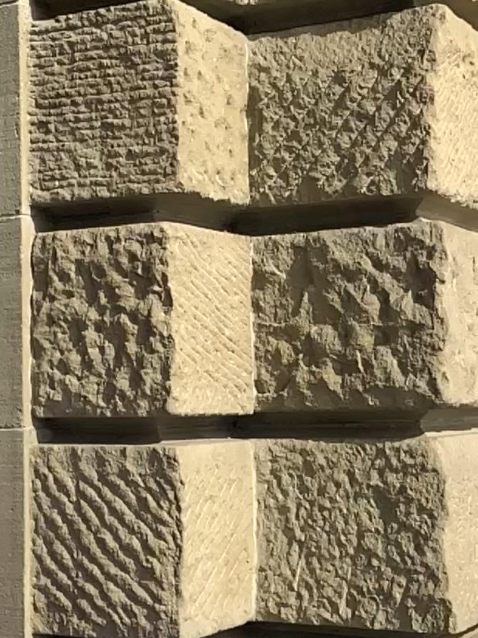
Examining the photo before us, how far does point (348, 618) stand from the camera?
10.0ft

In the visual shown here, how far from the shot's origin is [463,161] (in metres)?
3.09

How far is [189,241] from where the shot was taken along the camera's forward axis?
2944 mm

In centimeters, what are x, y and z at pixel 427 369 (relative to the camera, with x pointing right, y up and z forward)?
(43, -12, 301)

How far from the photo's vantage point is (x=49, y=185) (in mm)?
3078

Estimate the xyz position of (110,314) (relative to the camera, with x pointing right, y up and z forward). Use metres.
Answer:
(-0.30, 0.01, 3.01)

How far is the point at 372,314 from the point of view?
10.1 feet

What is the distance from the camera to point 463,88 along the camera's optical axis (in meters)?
3.14

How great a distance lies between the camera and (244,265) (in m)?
3.07

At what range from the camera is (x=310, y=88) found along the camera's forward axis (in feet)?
10.4

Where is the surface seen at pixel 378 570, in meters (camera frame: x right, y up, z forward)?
(0.33, -0.59, 3.04)

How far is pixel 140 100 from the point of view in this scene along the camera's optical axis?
302 centimetres
